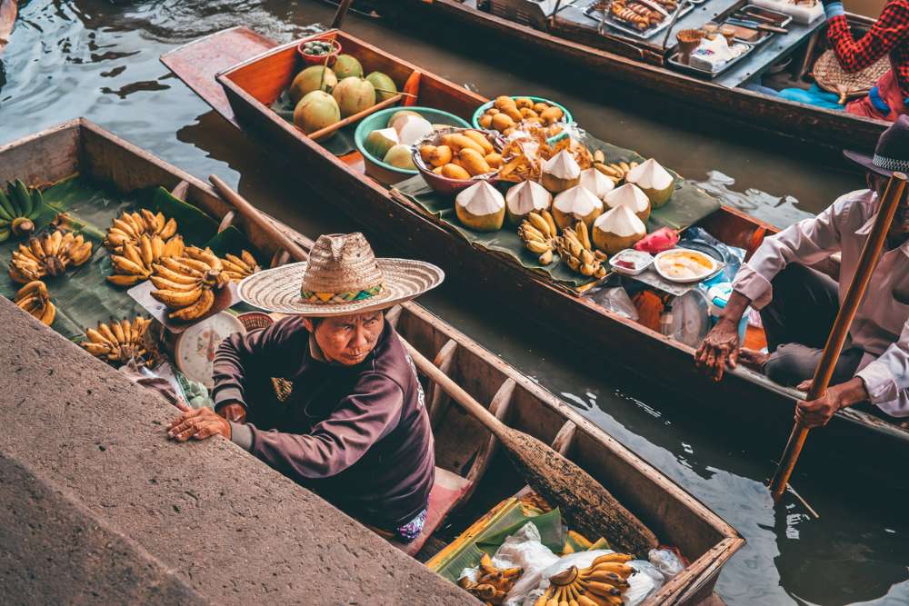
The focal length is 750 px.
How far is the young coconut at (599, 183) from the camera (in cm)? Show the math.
Edges: (581, 170), (610, 191)
Real span ≈ 24.3 cm
Span in pixels = √((610 - 581)² + (191 - 170)²) = 36 px
Distance from the camera = focal length · real span / span in pixels = 750 · 24.3 / 36 = 506.2 cm
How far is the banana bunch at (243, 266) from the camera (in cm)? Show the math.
Edges: (224, 271), (253, 256)
Real span ≈ 20.9 cm
Span in pixels = √((253 - 224)² + (271 - 256)²) = 33 px
Distance from the camera = focal length · real span / span in pixels = 750 · 20.9 / 33 = 475.0 cm
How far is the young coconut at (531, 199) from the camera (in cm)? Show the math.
Edges: (507, 216), (552, 195)
Real span ≈ 32.8 cm
Span in pixels = √((552 - 507)² + (216 - 195)²) = 50 px
Distance from the camera = focal length · real span / span in pixels = 750 · 32.8 / 50 = 492.0 cm
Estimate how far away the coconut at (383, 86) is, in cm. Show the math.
Edges: (374, 71), (389, 98)
Real span ≈ 27.5 cm
Span in pixels = √((389 - 374)² + (98 - 71)²) = 31 px
Distance from the camera = focal length · real span / span in pixels = 750 · 27.5 / 31 = 665.3 cm
